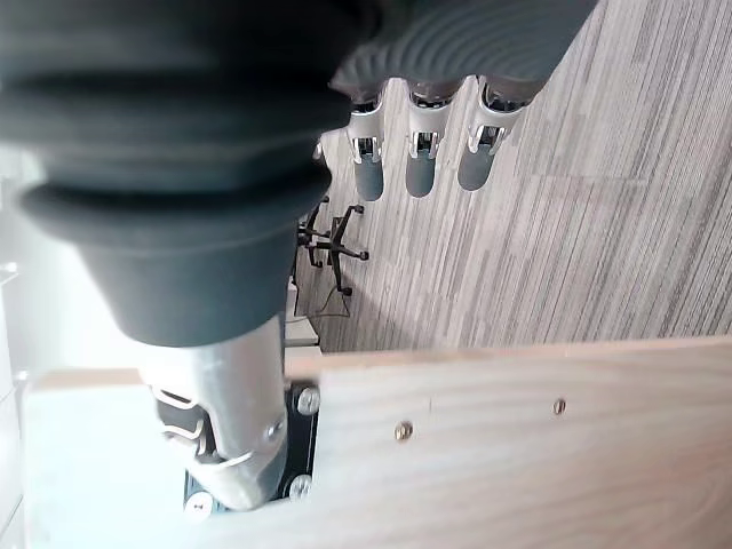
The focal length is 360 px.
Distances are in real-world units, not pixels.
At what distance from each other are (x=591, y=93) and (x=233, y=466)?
3.340ft

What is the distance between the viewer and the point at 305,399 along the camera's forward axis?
15.4 cm

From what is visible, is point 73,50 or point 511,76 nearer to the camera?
point 73,50

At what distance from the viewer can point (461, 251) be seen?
1.10 metres

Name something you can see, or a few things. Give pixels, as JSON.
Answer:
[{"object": "wooden door", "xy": [515, 435]}, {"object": "office chair", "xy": [332, 246]}]

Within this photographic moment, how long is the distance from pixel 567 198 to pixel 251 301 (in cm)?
96.8

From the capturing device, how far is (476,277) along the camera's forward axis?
1065 millimetres

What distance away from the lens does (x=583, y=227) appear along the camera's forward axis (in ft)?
2.70

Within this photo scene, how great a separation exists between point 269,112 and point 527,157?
1032mm

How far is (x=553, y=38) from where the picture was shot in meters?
0.07

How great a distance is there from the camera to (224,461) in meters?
0.09

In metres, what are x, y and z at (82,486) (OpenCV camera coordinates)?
(-0.101, 0.074, 0.137)

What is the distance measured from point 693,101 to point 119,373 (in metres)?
0.97

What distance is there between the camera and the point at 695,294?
2.207ft

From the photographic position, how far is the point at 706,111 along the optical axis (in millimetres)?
642

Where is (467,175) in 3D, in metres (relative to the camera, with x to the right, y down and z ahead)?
(0.061, -0.060, 0.185)

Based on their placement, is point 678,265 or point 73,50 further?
point 678,265

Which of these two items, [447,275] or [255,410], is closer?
[255,410]
